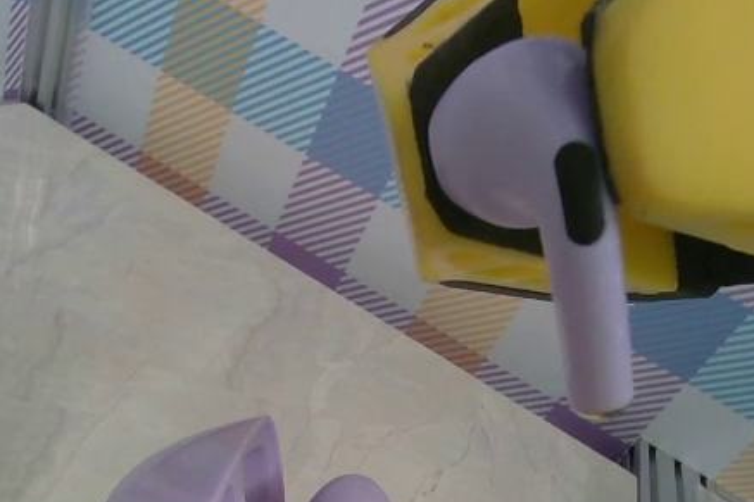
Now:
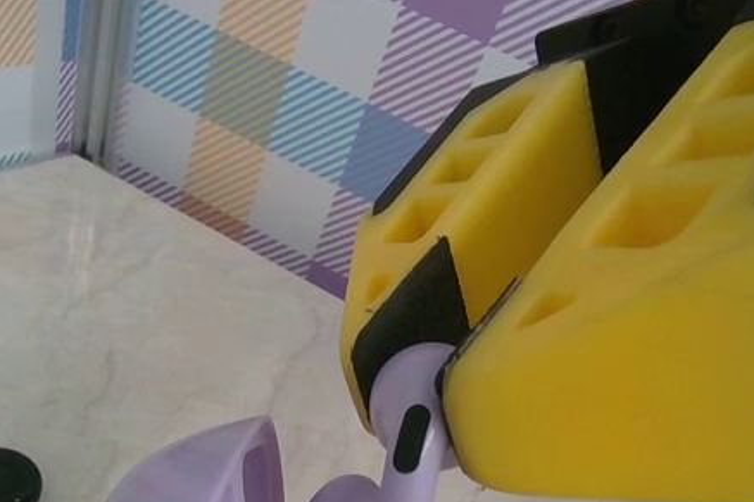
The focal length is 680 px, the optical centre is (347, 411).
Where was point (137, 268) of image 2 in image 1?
[89, 226]
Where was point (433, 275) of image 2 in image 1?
moved
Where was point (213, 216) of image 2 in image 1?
[171, 179]
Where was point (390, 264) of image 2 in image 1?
moved
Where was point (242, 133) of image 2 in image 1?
[206, 93]
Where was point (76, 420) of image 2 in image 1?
[20, 383]
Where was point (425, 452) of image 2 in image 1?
moved
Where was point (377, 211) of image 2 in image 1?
moved
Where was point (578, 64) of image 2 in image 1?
moved
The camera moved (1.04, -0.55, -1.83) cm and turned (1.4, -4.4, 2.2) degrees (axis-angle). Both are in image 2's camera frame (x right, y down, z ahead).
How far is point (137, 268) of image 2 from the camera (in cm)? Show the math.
In image 1: (89, 226)
Lens distortion: small
Corrected for the turn = (89, 226) rotated by (-1.4, 4.4, -2.2) degrees = (142, 257)
Shift in y = 257 - 268 = -11 px
Pixels from centre = 257 - 411 = -154 px
Depth = (focal length * move down - pixels from centre * move ahead) / shift = (680 * (-0.55) - (-154) * (-1.83)) / (-11) = (-374 - 281.82) / (-11) = -655.82 / (-11) = 59.6 cm
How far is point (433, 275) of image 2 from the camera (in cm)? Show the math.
In image 1: it moved, so can't triangulate
Depth by eye ~ 9.1 cm
